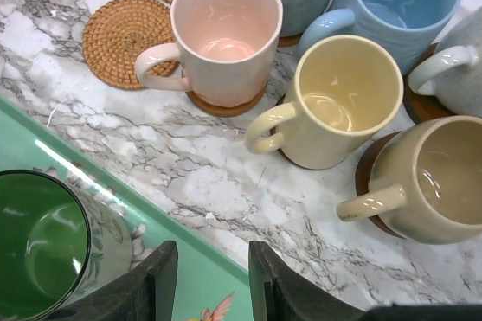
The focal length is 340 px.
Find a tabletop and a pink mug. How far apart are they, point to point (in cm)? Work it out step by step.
Tabletop: at (209, 177), depth ~ 34.2 cm
Pink mug: at (226, 40), depth ~ 32.3 cm
Offset across the image ~ 13.1 cm
Depth offset = 34.2 - 32.3 = 1.9 cm
Straight-line distance = sqrt(offset across the image**2 + depth offset**2) = sqrt(13.1**2 + 1.9**2) = 13.2 cm
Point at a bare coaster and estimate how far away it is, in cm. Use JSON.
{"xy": [123, 40], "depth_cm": 35.8}
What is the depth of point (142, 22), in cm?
36.2
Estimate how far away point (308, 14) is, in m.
0.31
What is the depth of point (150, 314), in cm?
9.3
